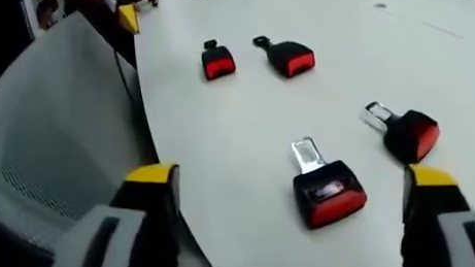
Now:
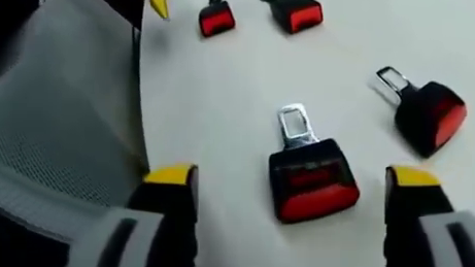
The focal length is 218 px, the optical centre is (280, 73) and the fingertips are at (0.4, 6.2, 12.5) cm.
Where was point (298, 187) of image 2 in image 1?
[321, 198]
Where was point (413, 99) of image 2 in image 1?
[397, 125]
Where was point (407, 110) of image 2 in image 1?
[392, 134]
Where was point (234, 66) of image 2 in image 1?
[242, 108]
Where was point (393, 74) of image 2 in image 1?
[378, 108]
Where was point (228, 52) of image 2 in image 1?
[233, 95]
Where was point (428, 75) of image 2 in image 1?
[406, 105]
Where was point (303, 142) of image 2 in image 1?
[316, 166]
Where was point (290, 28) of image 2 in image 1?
[287, 73]
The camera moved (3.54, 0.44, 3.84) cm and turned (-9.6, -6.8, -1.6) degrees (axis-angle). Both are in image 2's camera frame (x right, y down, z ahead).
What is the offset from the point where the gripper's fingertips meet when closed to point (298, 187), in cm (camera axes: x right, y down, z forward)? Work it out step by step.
Same point in image 1: (321, 198)
Lens distortion: too large to triangulate
Depth by eye ≈ 11.1 cm
Right of the camera ≈ 1.0 cm
Down from the camera ≈ 6.4 cm
From the fingertips = (right, down, depth) - fingertips = (1.0, 6.4, 11.1) - (0.4, 6.2, 12.5) = (0.6, 0.2, -1.4) cm
Would closing now pinch that exact spot? yes
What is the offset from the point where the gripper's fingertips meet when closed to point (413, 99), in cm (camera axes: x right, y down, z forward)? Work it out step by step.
Same point in image 1: (397, 125)
Lens distortion: large, but it has little effect on this depth
Corrected for the turn = (397, 125) rotated by (9.6, 6.8, 1.6) degrees = (428, 94)
Disparity in x = 428 - 413 = 15 px
Pixels from centre = 428 - 280 = 148 px
Depth = (focal length * move right - pixels from centre * move ahead) / disparity = (218 * 3.54 - 148 * 3.84) / 15 = (771.72 - 568.32) / 15 = 203.4 / 15 = 13.6 cm
Right of the camera ≈ 9.6 cm
Down from the camera ≈ 1.9 cm
From the fingertips = (right, down, depth) - fingertips = (9.6, 1.9, 13.6) - (0.4, 6.2, 12.5) = (9.2, -4.3, 1.1) cm
Would closing now pinch that exact spot? no
